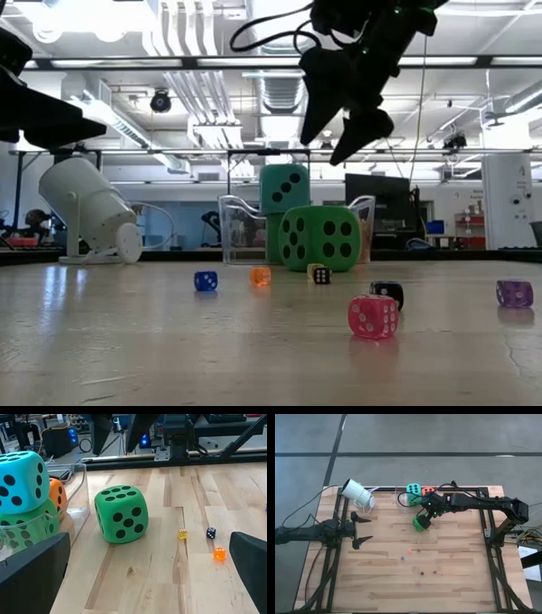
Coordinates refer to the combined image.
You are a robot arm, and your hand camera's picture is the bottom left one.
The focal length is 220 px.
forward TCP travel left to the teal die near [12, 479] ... 20.7 centimeters
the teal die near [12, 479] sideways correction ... 17.8 centimeters left
